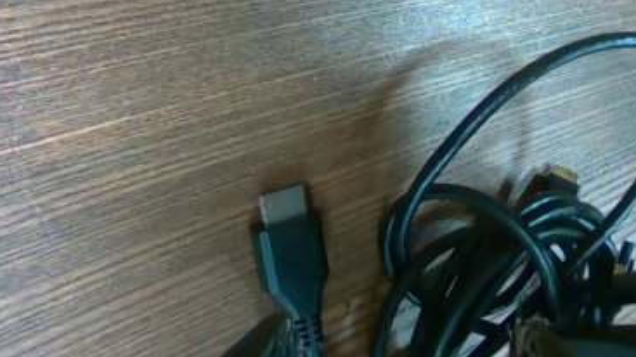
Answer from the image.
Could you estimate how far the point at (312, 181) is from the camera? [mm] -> 182 millimetres.
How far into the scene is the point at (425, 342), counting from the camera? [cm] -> 19.5 centimetres.
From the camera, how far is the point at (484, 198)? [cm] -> 18.3 centimetres.
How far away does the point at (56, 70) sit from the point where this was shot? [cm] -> 14.5 centimetres.
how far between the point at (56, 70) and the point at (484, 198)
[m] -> 0.128 metres.
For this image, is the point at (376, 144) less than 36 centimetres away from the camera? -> Yes.
